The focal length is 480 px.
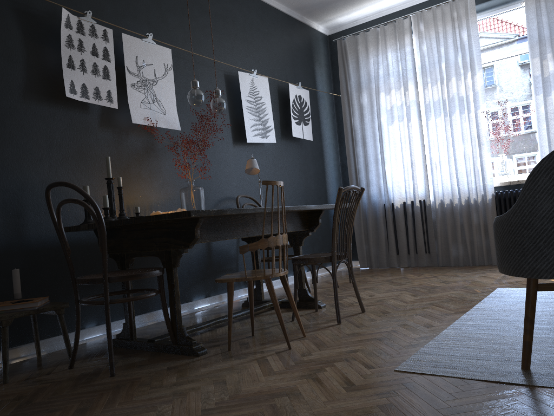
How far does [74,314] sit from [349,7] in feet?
14.4

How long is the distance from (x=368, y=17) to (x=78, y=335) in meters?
4.93

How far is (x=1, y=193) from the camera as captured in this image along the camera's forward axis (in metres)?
2.71

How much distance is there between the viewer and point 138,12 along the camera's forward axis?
143 inches

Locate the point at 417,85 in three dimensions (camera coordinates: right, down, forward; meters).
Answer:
(1.54, -1.42, 5.24)

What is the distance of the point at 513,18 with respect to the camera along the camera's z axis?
16.5 ft

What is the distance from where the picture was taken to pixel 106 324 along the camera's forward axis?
2257mm

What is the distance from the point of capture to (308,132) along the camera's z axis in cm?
529

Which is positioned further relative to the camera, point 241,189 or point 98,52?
point 241,189

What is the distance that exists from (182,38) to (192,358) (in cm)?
272

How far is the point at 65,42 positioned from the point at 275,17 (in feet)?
8.93

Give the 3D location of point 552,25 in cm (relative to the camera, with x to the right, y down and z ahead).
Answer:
(257, -177, 447)

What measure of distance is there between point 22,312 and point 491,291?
3.00m

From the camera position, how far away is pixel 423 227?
5.32 meters

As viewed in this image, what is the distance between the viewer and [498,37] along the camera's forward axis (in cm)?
514

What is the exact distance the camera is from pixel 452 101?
16.5ft

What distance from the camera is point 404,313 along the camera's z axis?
2.96m

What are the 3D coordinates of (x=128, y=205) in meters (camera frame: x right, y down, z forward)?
(-1.05, -0.07, 3.40)

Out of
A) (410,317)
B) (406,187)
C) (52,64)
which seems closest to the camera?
(410,317)

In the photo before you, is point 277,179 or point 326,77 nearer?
point 277,179

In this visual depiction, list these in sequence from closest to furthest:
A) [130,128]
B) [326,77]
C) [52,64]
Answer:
1. [52,64]
2. [130,128]
3. [326,77]

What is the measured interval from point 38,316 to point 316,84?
411cm

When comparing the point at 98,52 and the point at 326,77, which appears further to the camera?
the point at 326,77
